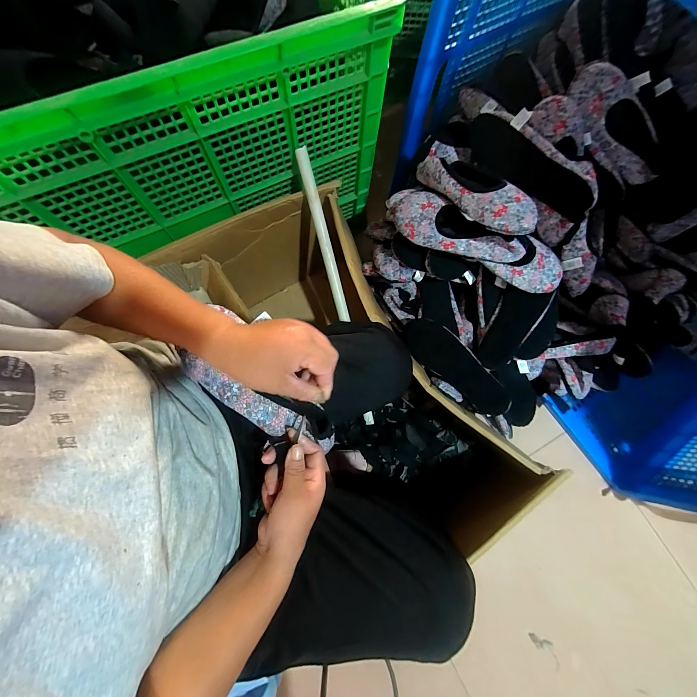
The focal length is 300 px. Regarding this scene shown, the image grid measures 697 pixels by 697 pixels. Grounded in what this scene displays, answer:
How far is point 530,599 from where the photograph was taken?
2.394 feet

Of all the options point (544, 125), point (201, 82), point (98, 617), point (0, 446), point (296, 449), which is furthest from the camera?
point (544, 125)

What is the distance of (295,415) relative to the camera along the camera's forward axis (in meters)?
0.389

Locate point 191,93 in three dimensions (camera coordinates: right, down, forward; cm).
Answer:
(-22.2, -36.0, 42.8)

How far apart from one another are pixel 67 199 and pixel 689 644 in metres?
1.602

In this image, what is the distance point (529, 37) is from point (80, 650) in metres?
1.157

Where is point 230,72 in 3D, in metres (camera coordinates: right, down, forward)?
(-0.167, -0.391, 0.430)

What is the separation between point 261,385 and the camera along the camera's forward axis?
301mm

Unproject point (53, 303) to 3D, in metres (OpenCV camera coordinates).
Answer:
(-0.256, -0.039, 0.263)

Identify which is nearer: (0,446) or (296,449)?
(0,446)

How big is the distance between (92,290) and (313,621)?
0.416 metres

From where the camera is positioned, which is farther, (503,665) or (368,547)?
(503,665)

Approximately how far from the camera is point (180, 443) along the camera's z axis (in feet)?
1.071

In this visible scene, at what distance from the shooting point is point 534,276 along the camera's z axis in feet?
2.001

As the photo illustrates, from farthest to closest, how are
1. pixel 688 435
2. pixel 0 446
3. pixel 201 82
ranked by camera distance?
pixel 688 435, pixel 201 82, pixel 0 446

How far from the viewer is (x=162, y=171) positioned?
1.693 ft

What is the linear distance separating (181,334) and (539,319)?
26.09 inches

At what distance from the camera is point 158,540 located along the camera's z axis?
0.255 metres

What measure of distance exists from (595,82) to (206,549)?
955 millimetres

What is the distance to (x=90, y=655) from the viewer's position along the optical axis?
199 millimetres

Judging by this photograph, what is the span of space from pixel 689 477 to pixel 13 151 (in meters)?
1.364

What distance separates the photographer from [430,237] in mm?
591

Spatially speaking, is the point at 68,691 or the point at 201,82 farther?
the point at 201,82
